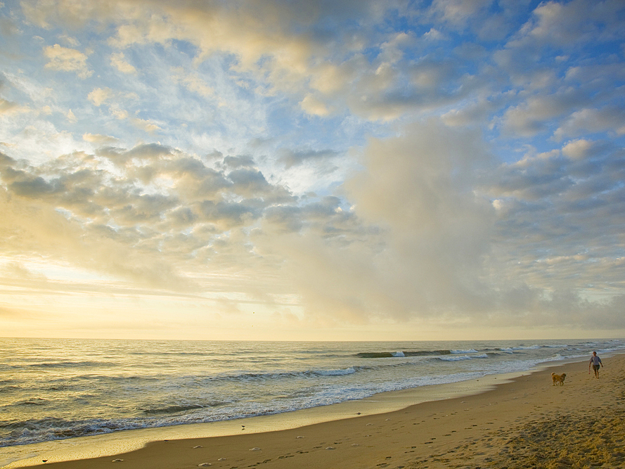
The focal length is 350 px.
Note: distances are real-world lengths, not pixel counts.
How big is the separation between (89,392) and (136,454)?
1305cm

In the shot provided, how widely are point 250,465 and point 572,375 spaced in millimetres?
29637

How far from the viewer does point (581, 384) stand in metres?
20.7

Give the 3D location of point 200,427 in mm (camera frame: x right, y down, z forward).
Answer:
(-4275, 7353, 13372)

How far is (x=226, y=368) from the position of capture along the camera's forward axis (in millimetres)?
33954

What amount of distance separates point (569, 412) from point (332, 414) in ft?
28.5

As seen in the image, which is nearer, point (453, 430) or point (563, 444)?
point (563, 444)

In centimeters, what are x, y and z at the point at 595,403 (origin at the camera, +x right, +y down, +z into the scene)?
(1067, 639, 1334)

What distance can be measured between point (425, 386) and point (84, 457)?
2067 centimetres

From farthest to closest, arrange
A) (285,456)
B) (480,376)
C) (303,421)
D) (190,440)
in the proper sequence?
1. (480,376)
2. (303,421)
3. (190,440)
4. (285,456)

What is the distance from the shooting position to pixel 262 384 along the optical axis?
81.6ft

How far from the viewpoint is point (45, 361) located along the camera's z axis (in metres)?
35.0

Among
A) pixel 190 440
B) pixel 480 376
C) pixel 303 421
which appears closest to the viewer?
pixel 190 440

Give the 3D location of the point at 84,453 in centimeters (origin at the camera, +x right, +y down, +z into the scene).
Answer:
(-652, 628, 1005)

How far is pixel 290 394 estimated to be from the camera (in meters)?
21.3

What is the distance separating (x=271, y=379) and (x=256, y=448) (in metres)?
18.2

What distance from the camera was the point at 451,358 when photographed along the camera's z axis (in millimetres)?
53433

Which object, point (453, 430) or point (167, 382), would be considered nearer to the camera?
point (453, 430)

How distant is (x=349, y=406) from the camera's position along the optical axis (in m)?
17.5

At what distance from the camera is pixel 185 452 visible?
32.6ft

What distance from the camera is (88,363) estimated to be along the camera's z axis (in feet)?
114

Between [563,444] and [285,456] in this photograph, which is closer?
[563,444]

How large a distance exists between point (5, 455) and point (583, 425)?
16003mm
